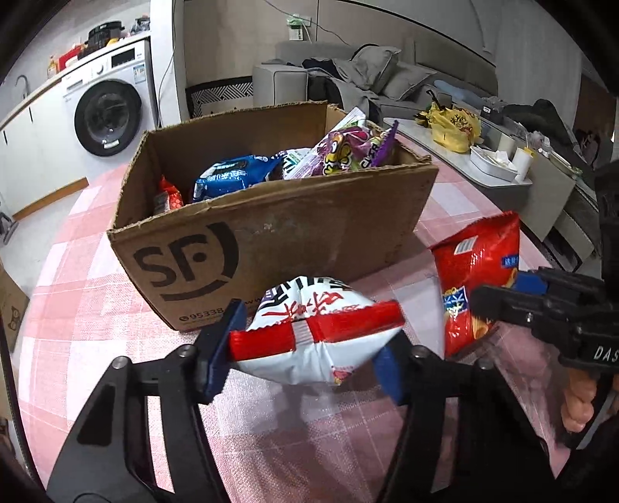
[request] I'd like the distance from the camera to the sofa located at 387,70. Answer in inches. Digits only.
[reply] 65.9
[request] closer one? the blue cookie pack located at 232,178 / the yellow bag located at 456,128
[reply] blue cookie pack
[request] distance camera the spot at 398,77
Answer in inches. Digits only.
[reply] 69.1
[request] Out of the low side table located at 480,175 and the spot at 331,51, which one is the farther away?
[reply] spot at 331,51
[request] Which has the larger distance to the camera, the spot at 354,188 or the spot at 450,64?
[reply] spot at 450,64
